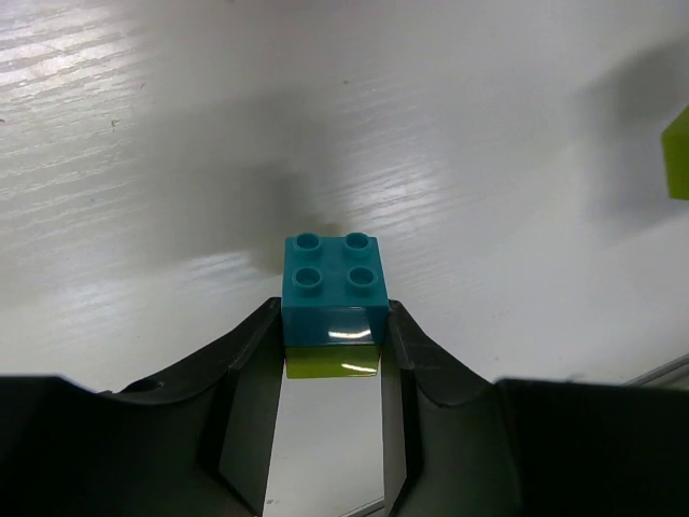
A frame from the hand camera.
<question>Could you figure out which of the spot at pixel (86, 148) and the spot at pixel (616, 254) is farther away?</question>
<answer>The spot at pixel (616, 254) is the farther one.</answer>
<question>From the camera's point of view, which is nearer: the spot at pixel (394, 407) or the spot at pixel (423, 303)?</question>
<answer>The spot at pixel (394, 407).</answer>
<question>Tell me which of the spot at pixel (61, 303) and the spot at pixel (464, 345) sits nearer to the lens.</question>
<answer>That's the spot at pixel (61, 303).</answer>
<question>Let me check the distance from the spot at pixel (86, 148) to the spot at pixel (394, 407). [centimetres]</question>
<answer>That's roughly 12.4cm.</answer>
